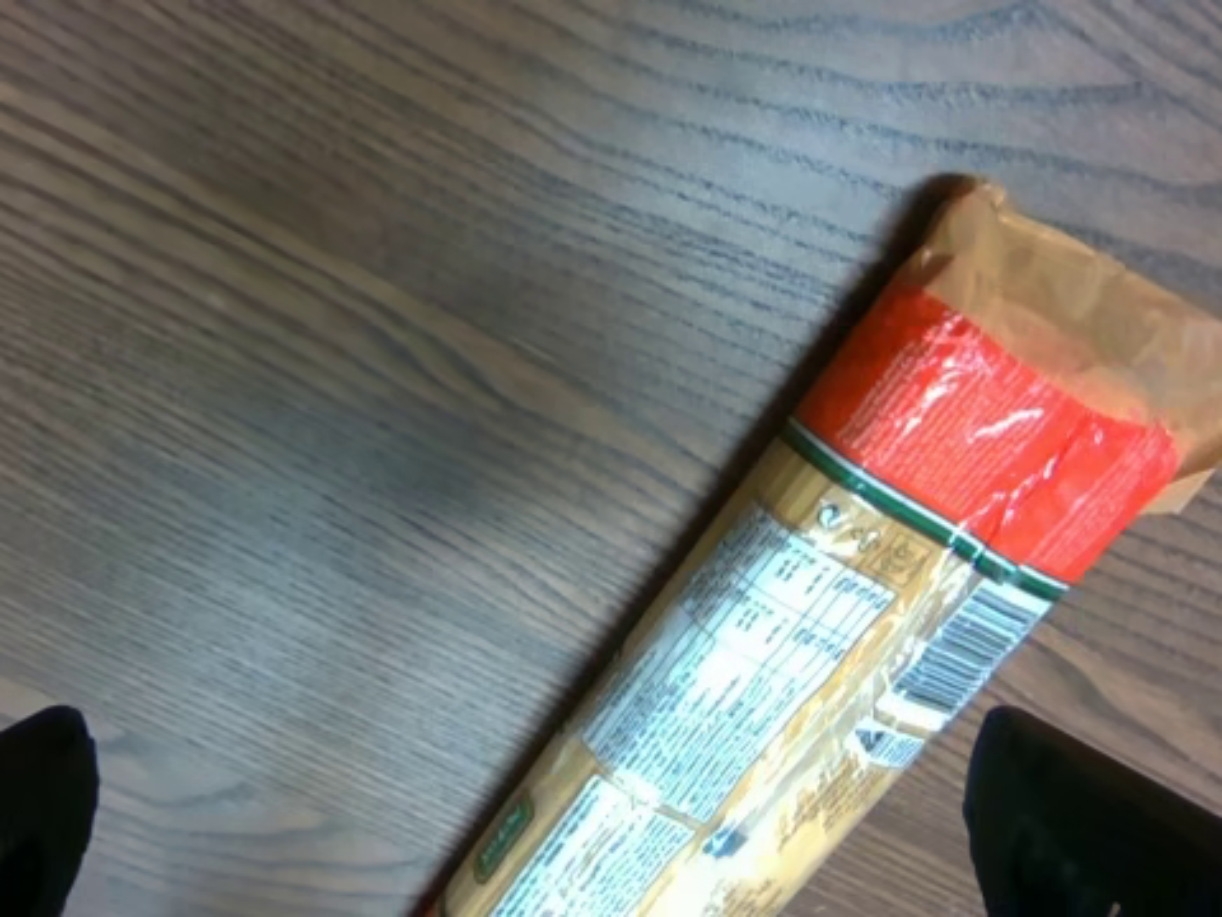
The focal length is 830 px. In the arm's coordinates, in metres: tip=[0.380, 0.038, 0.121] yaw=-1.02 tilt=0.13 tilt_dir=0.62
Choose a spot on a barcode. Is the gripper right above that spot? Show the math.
Barcode: at (991, 622)
Where the gripper would land: (516, 429)
Gap right in the image ≈ 0.117 m
Gap up in the image ≈ -0.038 m
Image right, in the arm's axes = (cos(yaw), sin(yaw)) = (cos(-1.02), sin(-1.02)) = (0.523, -0.852)
Image up, in the arm's axes = (-sin(yaw), cos(yaw)) = (0.852, 0.523)
Move = gap right · image right + gap up · image up = 0.117 · (0.523, -0.852) + (-0.038) · (0.852, 0.523) = (0.029, -0.120) m
Goal = tip + move = (0.380, 0.038) + (0.029, -0.120) = (0.409, -0.082) m
Distance to move = √(0.029² + (-0.120)²) = 0.123 m
Lined up (within 0.02 m)? 0.123 ≥ 0.02, so no
